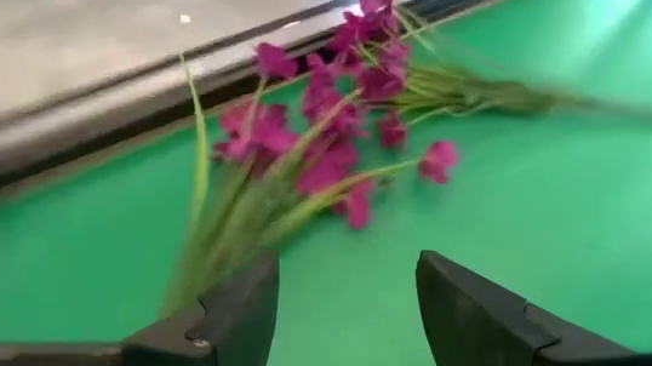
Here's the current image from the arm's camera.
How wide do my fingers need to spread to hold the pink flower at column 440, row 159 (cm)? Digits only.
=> 2.1
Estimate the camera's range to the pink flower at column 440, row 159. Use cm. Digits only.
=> 28.2
